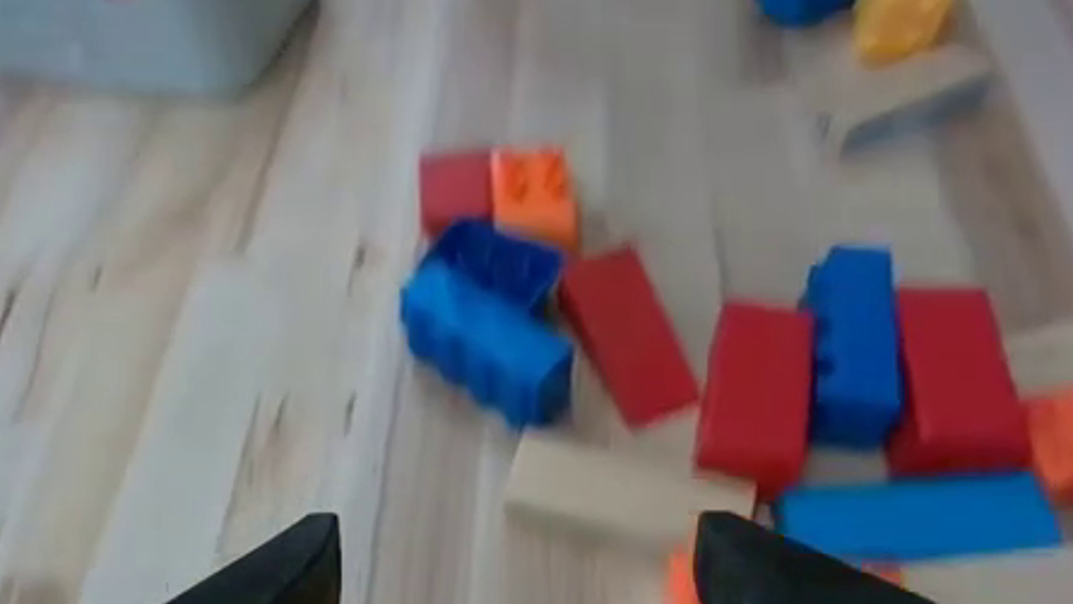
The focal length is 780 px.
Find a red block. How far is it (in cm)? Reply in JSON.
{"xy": [612, 309], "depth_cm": 28.0}
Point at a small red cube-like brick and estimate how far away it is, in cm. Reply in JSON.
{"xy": [751, 446], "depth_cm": 23.3}
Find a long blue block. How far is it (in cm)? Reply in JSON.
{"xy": [927, 518], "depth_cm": 22.9}
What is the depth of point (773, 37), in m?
0.38
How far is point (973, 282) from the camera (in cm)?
29.1
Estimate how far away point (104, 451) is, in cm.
29.2
